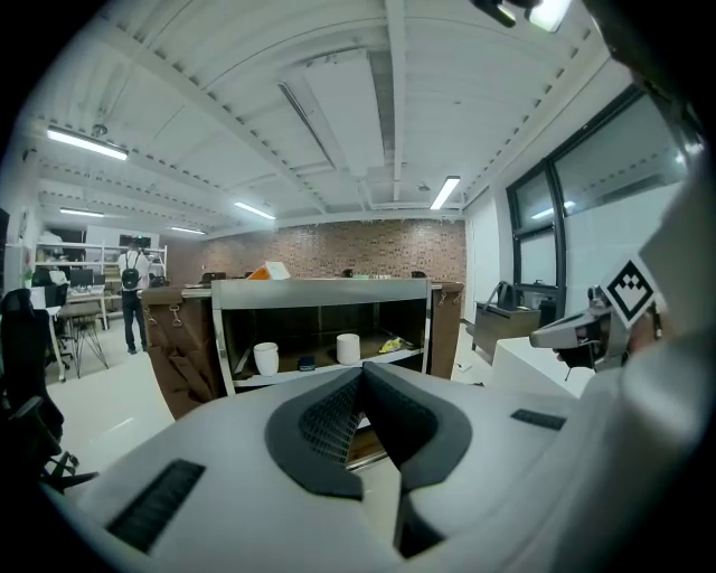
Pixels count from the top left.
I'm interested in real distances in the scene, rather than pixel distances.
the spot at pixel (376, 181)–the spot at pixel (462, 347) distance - 3.15 metres
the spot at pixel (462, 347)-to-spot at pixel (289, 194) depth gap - 0.83 metres
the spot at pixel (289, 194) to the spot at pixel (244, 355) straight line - 3.61 metres
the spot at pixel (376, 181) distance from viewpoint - 2.71 metres
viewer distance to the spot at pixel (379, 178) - 2.68 metres
